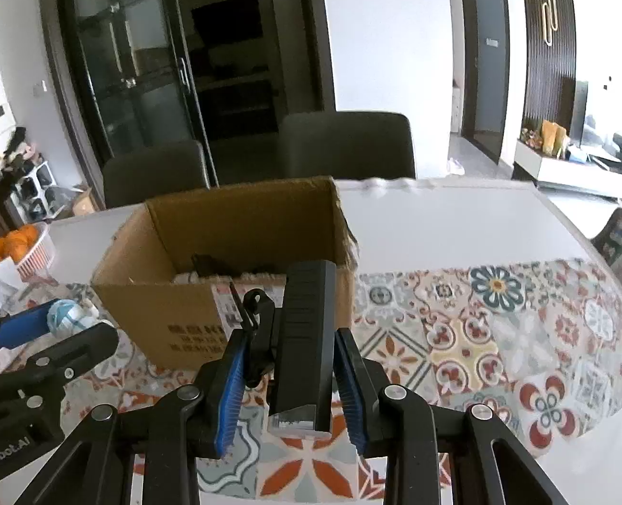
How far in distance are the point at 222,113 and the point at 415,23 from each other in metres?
2.475

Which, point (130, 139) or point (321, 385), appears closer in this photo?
point (321, 385)

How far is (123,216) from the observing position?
63.2cm

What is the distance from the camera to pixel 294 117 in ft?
2.490

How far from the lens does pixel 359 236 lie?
1.588ft

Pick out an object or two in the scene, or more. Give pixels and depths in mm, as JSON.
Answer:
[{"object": "box", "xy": [172, 324], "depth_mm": 243}]

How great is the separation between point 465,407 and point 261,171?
7.863ft

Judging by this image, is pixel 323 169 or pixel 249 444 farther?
pixel 323 169

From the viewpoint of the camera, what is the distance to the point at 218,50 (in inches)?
96.42

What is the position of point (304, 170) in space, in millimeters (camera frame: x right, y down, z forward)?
(-17, -228, 799)

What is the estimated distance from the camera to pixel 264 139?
312.5 centimetres

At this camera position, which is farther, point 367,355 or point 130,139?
point 130,139

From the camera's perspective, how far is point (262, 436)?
0.245 meters

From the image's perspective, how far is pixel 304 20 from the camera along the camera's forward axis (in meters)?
1.154

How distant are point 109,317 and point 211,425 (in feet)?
1.394

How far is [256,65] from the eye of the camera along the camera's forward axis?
260.4 centimetres

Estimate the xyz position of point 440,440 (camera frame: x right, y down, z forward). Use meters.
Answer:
(0.037, 0.052, 0.065)

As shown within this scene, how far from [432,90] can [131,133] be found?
169.4cm
